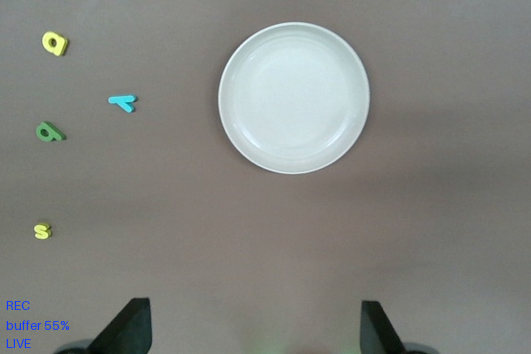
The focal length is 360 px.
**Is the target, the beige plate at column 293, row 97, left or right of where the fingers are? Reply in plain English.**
With respect to the fingers, the beige plate at column 293, row 97 is located on the right.

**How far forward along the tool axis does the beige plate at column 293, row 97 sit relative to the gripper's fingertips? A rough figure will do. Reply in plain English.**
The forward offset of the beige plate at column 293, row 97 from the gripper's fingertips along the approach axis is 341 mm.

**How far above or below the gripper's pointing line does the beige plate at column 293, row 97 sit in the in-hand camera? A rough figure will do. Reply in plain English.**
In the eye-in-hand camera, the up/down gap between the gripper's aim and the beige plate at column 293, row 97 is 132 mm up.

